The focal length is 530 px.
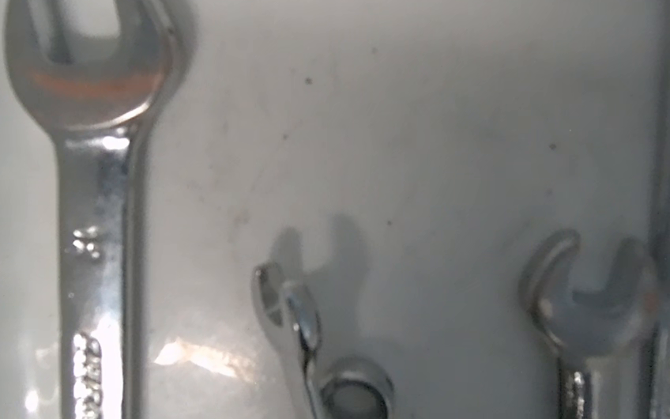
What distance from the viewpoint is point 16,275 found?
0.095m

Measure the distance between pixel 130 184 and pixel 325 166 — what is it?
0.105ft

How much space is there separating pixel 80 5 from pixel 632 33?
0.084 meters

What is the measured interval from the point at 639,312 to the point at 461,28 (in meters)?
0.052

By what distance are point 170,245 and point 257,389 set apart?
2.8 cm

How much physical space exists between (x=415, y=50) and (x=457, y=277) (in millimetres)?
35

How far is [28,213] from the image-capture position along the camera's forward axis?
0.092 meters

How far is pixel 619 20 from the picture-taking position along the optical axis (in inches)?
3.11

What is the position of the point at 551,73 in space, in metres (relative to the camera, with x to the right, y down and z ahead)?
(0.033, -0.019, 0.081)

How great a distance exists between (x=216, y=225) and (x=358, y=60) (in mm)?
34

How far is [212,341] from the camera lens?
9.3 cm

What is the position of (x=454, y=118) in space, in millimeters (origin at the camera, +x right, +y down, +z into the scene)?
(19, -13, 83)

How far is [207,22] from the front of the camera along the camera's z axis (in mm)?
81

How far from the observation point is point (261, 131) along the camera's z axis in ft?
0.278

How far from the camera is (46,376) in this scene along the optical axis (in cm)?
9.8

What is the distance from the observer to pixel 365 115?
0.084 m

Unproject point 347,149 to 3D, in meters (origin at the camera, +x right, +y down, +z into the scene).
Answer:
(0.002, -0.009, 0.085)

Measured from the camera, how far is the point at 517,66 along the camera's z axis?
0.081m
